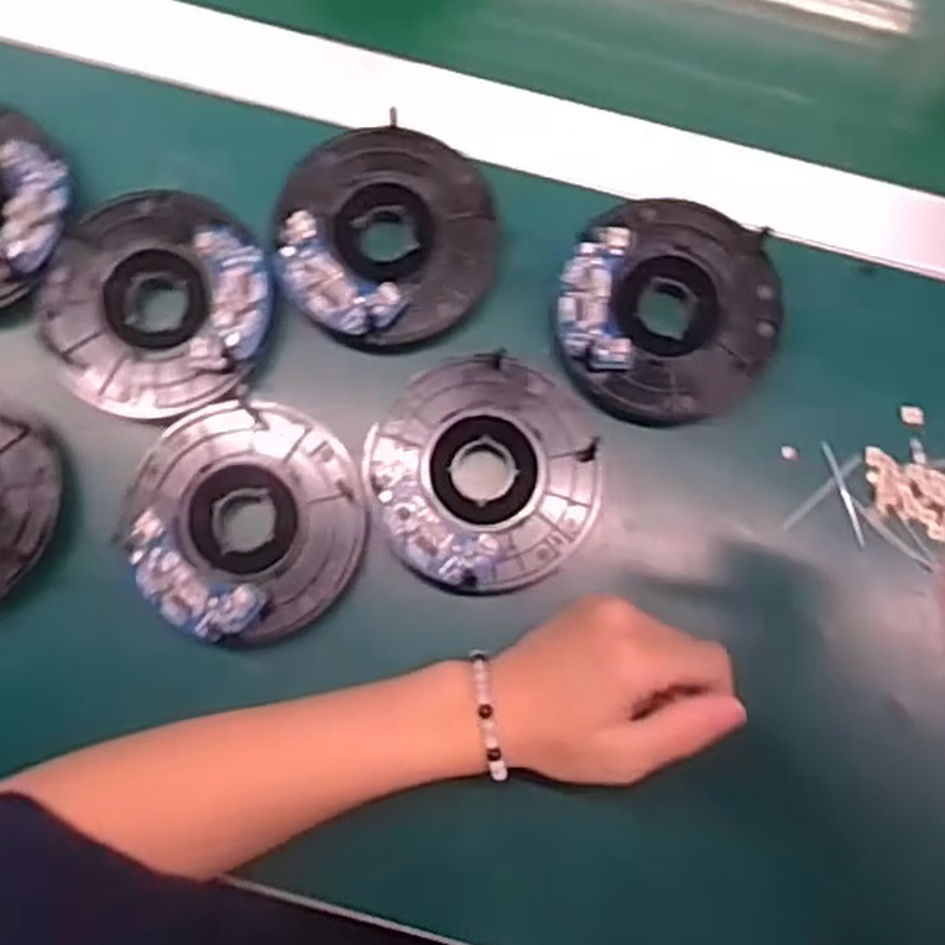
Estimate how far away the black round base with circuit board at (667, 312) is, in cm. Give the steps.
Endpoints: (552, 312), (784, 312)
True size ≈ 10.4 cm
Apparent size = 784 − 552 = 232 px
Focal length ≈ 960 px
Distance = focal length × true size / apparent size = 960 × 10.4 / 232 = 43.0 cm
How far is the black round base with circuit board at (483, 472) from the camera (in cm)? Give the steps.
Endpoints: (486, 352), (484, 595)
True size ≈ 10.7 cm
Apparent size = √((486 − 484)² + (595 − 352)²) = 243 px
Distance = focal length × true size / apparent size = 960 × 10.7 / 243 = 42.3 cm
